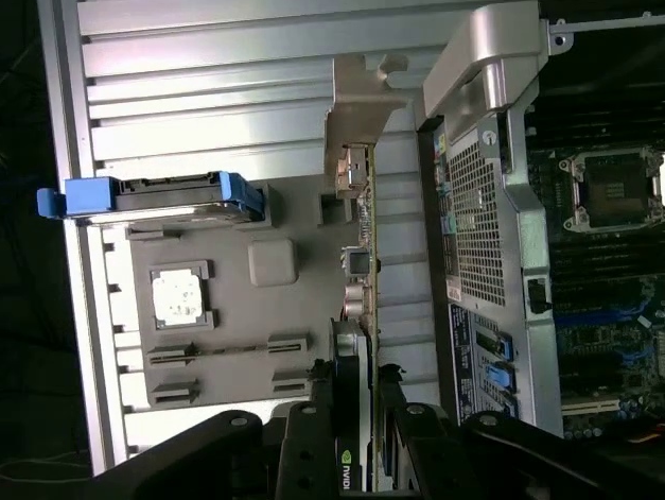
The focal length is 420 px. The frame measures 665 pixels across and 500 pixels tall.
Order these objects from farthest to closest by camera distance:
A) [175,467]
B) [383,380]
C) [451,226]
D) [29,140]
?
[29,140], [451,226], [383,380], [175,467]

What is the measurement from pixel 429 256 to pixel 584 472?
12.40 inches

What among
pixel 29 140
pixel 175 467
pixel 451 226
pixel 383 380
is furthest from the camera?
pixel 29 140

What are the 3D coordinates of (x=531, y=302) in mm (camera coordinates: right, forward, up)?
(115, 238, -30)

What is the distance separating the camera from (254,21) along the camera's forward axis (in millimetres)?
400

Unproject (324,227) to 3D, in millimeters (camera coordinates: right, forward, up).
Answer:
(-8, 400, 21)

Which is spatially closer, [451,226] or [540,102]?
[451,226]

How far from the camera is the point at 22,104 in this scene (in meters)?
1.238

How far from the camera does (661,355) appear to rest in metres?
0.388

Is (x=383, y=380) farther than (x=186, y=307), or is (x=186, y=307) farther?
(x=186, y=307)

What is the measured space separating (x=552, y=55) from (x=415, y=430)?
0.777 ft

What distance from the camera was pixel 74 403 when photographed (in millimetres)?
1252

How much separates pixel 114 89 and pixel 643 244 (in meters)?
0.525

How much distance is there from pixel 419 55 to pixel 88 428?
48.5 cm

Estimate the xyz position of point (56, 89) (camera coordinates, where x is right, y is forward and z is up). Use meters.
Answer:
(-0.267, 0.402, 0.155)

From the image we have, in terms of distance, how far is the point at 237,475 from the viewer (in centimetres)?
9.5

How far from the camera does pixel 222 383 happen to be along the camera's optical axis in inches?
15.62

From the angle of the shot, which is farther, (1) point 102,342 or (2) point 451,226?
(1) point 102,342

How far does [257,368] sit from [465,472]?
0.341m

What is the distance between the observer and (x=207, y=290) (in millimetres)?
396

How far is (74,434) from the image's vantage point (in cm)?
125.6

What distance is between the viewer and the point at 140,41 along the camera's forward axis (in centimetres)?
40.1

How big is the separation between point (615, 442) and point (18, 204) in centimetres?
151.5
